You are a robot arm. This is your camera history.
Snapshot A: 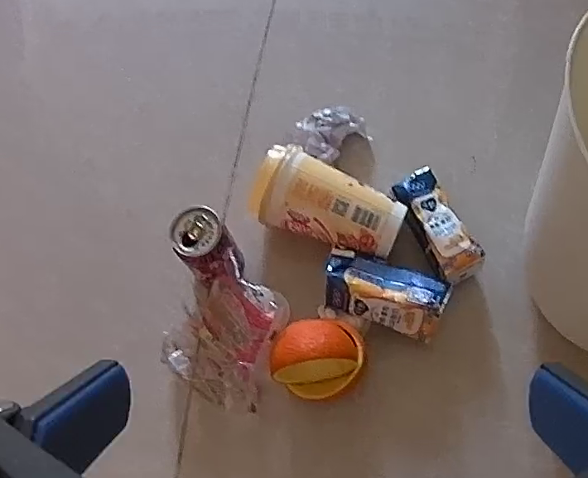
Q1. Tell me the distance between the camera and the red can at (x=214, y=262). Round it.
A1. 55 cm.

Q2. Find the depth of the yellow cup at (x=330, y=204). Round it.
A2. 55 cm.

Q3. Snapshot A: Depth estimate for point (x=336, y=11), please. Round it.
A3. 72 cm.

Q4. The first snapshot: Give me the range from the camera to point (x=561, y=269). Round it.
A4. 44 cm.

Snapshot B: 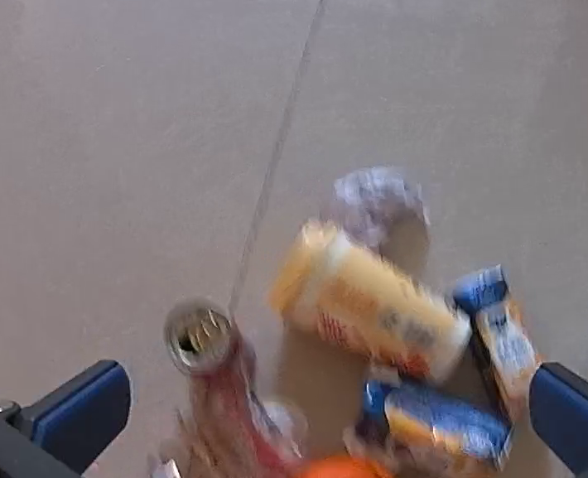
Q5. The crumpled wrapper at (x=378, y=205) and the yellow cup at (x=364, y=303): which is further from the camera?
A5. The crumpled wrapper.

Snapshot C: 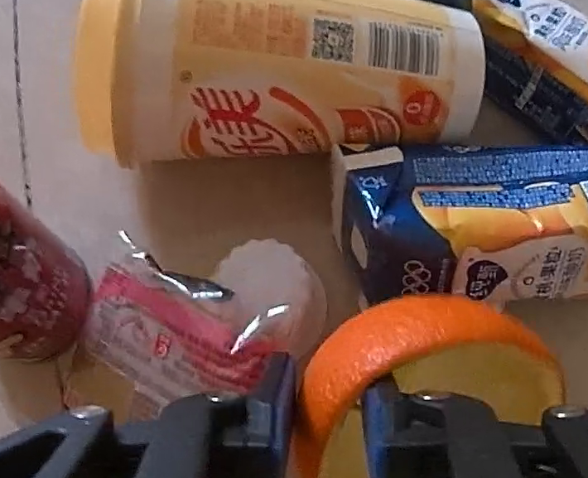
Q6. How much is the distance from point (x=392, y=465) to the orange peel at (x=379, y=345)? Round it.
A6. 3 cm.

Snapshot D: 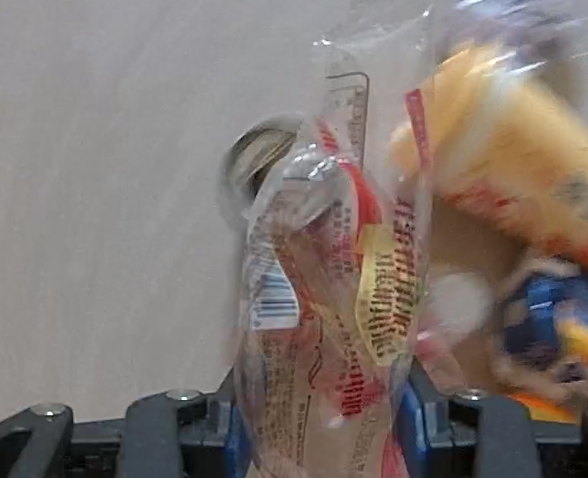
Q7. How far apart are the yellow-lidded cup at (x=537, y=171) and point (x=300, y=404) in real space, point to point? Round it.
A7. 19 cm.

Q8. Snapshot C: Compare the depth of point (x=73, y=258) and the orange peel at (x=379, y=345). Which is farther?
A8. Point (x=73, y=258).

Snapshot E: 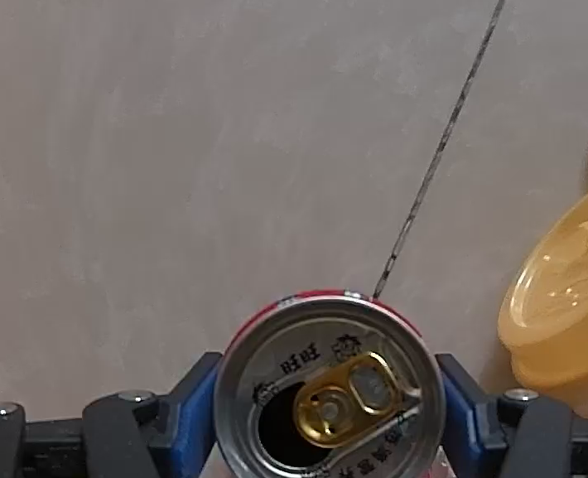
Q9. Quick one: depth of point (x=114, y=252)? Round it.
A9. 23 cm.

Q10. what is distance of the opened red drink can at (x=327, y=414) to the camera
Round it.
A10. 13 cm.

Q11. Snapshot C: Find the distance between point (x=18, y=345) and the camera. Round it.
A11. 19 cm.

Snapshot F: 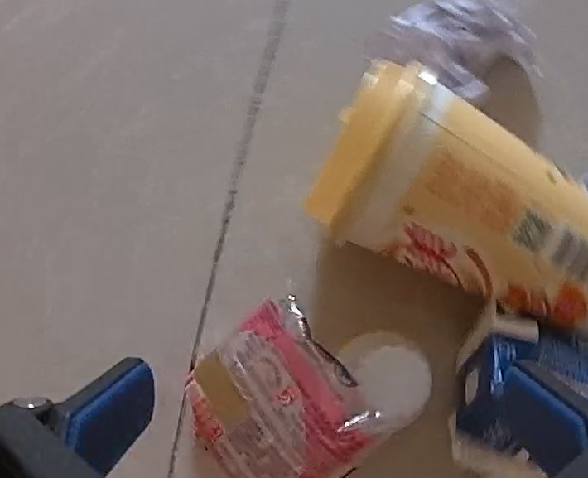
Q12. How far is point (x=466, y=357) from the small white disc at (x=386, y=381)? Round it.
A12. 4 cm.

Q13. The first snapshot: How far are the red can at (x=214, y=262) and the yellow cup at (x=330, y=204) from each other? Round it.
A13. 12 cm.

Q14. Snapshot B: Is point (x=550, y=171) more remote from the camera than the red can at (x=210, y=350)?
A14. Yes.

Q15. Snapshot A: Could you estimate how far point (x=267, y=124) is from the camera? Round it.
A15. 67 cm.

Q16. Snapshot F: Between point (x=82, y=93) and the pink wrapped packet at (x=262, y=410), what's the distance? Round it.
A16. 19 cm.

